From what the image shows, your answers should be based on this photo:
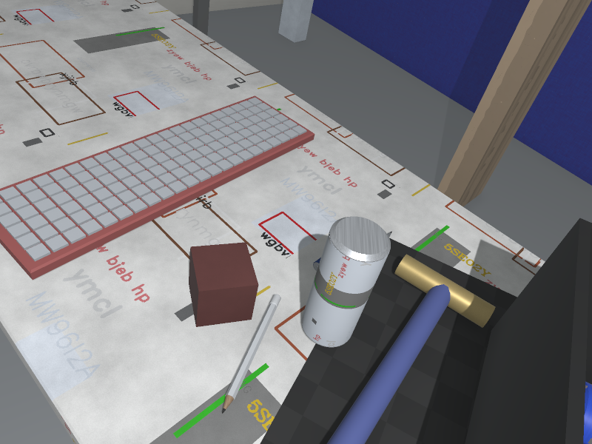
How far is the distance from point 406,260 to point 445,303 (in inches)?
2.50

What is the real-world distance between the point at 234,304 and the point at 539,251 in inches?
73.29

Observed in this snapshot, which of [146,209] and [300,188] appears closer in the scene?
[146,209]

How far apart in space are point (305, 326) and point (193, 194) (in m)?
0.223

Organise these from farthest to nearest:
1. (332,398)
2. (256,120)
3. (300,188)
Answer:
1. (256,120)
2. (300,188)
3. (332,398)

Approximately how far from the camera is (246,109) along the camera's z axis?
29.28 inches

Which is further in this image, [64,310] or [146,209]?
[146,209]

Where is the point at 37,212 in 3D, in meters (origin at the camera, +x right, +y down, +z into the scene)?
(-0.275, -0.011, 0.516)

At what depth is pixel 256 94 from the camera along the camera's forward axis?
81.8 centimetres

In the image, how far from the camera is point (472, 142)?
184.9 centimetres

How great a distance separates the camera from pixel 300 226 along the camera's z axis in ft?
1.970

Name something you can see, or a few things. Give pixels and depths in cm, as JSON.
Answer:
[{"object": "pencil", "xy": [251, 352], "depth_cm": 45.0}, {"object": "keyboard", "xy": [138, 182], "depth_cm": 57.9}]

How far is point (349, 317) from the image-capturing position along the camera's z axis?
0.444 m

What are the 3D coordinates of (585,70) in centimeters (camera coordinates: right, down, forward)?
(137.3, -71.7, 229.9)

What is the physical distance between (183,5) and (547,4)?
2.246 metres

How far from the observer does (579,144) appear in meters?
2.430

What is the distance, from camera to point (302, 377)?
1.477 ft

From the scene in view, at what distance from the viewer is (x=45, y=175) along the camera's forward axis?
22.01 inches
